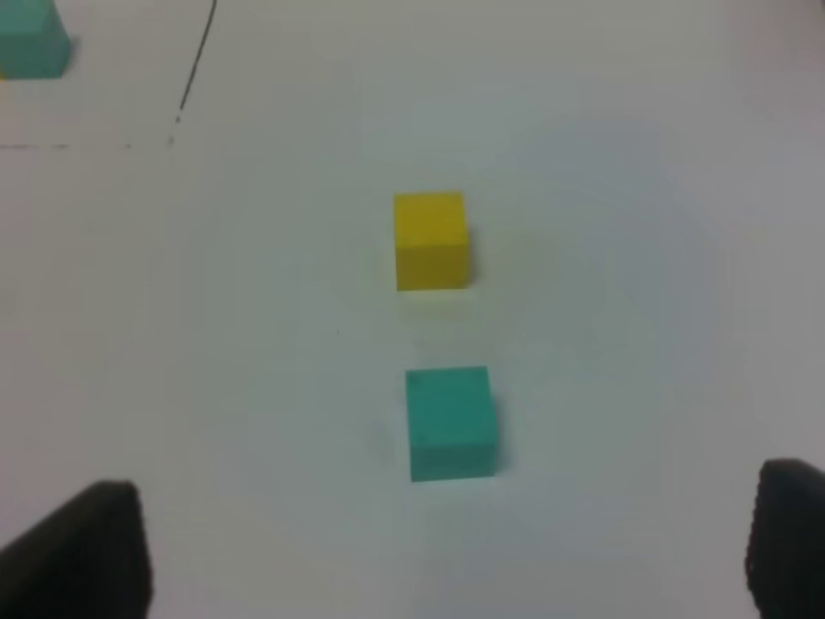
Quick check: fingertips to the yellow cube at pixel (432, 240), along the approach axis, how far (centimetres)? Approx. 29.7 cm
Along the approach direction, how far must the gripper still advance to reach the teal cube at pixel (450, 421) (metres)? Approx. 0.204 m
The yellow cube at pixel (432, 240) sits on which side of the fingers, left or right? Right
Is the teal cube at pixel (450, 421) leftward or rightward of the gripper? Right
